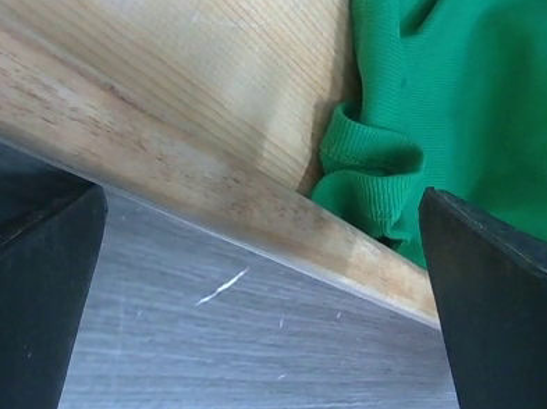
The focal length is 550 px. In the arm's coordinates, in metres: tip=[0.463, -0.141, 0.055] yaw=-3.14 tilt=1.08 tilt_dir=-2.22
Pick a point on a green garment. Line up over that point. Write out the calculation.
Green garment: at (537, 70)
Spot straight below the gripper: (259, 196)
Offset right in the image ~ 0.159 m
Offset up in the image ~ 0.037 m
Image right, in the arm's axes = (cos(yaw), sin(yaw)) = (cos(-3.14), sin(-3.14)) = (-1.000, -0.002)
Image up, in the arm's axes = (-sin(yaw), cos(yaw)) = (0.002, -1.000)
Move = offset right * image right + offset up * image up = 0.159 * (-1.000, -0.002) + 0.037 * (0.002, -1.000) = (-0.159, -0.037) m
New position = tip + move = (0.463, -0.141) + (-0.159, -0.037) = (0.304, -0.178) m
Length of the move = sqrt((-0.159)**2 + (-0.037)**2) = 0.163 m
Lined up before the move (within 0.02 m)? 0.163 >= 0.02, so no
